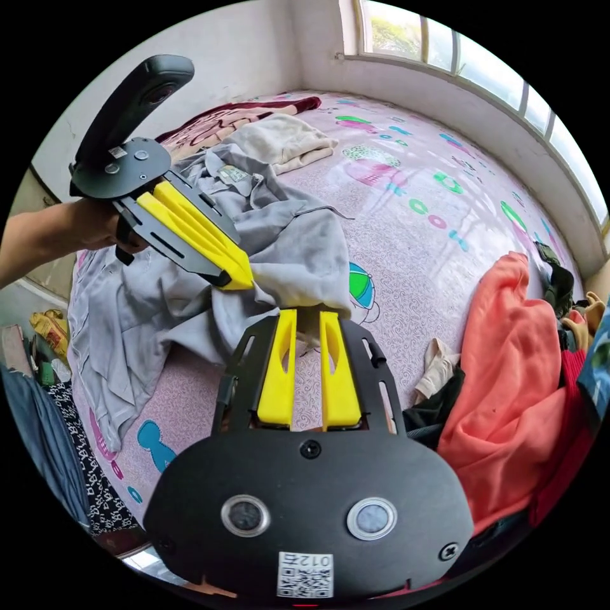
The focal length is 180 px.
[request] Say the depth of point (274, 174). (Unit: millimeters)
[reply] roughly 252 millimetres
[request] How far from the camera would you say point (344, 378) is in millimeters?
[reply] roughly 73 millimetres
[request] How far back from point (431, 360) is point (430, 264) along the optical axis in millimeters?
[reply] roughly 47 millimetres
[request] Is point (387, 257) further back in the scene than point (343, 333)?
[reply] yep
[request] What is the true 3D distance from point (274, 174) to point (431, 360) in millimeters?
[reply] roughly 374 millimetres
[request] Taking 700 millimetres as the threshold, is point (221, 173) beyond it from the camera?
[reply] nope
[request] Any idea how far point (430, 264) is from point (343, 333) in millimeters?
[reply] roughly 244 millimetres
